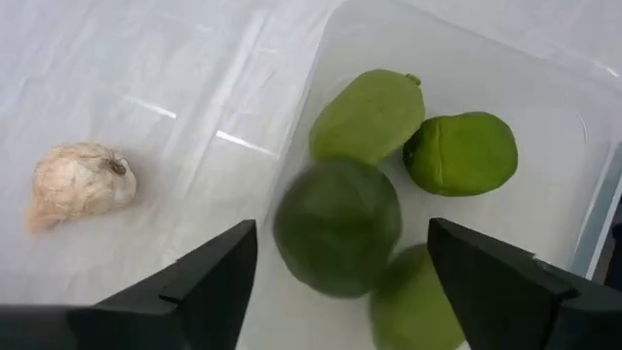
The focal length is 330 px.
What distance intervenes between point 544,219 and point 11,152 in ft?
1.002

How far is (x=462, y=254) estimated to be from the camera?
0.277 feet

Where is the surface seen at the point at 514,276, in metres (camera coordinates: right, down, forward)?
(0.042, 0.021, 0.067)

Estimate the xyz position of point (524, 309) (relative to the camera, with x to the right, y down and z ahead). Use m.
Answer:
(0.042, 0.027, 0.064)

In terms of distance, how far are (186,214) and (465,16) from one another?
7.89 inches

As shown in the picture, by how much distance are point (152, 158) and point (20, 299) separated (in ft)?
0.331

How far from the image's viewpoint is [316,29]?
188 millimetres

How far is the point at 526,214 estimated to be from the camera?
19.8 cm

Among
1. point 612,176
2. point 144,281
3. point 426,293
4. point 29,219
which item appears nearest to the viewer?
point 144,281

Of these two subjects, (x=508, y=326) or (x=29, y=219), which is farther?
(x=29, y=219)

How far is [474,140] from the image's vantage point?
5.80 inches

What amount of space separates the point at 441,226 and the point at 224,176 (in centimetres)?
12.2

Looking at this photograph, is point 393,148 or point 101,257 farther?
point 101,257

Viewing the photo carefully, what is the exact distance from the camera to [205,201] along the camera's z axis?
0.180m

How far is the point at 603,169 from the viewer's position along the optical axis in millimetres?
203

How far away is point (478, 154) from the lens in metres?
0.147

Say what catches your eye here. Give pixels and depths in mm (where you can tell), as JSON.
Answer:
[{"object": "dark green lime", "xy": [337, 227], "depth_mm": 119}, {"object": "clear bin", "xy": [510, 232]}]

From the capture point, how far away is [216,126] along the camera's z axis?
182 millimetres
